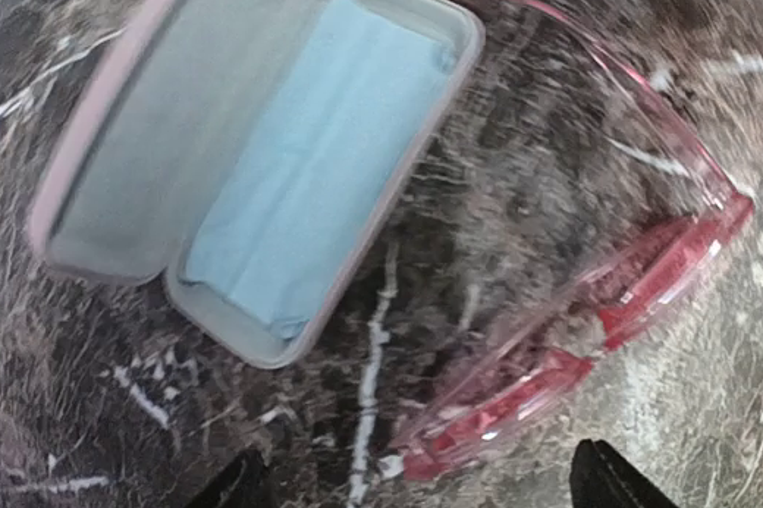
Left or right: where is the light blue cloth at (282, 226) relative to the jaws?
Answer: Left, as far as I can tell.
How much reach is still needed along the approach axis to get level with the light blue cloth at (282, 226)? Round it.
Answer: About 11 cm along the axis.
